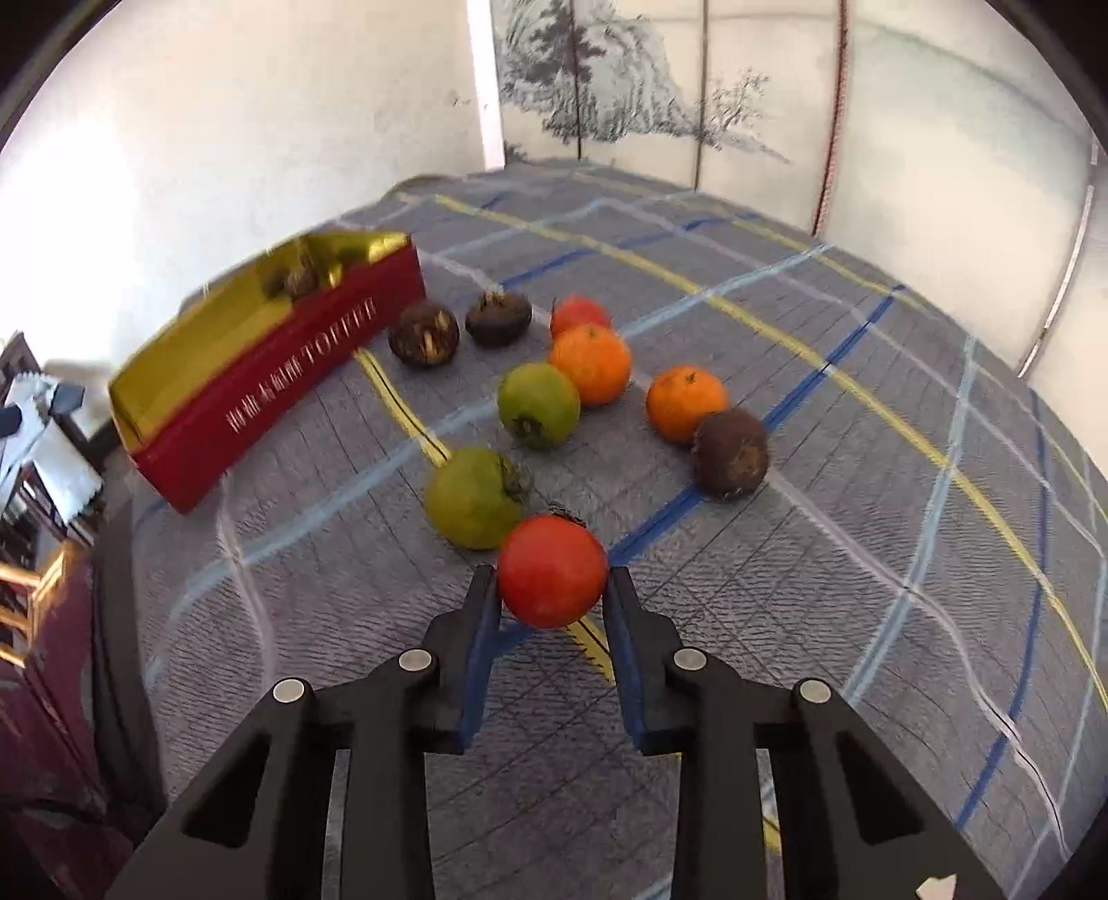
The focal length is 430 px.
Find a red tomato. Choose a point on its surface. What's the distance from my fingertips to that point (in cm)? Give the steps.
Where the fingertips would meet: pixel (553, 588), depth: about 12.9 cm
Red tomato: pixel (552, 570), depth: about 10.7 cm
Forward = object depth - fingertip depth = 10.7 - 12.9 = -2.2 cm
Right of the fingertips: about -0.1 cm
Down from the fingertips: about -1.1 cm
Distance = sqrt(forward^2 + right^2 + down^2) = sqrt((-2.2)^2 + (-0.1)^2 + (-1.1)^2) = 2.5 cm
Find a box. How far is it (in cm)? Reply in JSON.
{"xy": [225, 370], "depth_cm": 17.3}
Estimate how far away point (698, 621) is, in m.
0.138
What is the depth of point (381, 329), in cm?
26.3
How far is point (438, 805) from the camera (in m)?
0.101
